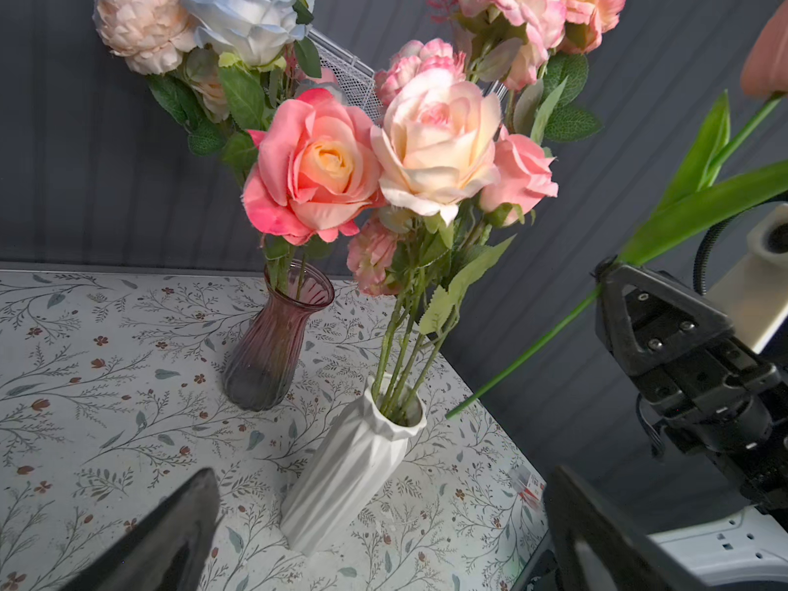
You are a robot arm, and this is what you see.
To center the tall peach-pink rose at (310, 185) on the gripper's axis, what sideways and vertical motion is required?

left 1.4 inches; up 2.2 inches

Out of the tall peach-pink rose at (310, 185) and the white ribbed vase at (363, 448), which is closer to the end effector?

tall peach-pink rose

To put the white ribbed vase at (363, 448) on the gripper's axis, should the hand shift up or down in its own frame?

down

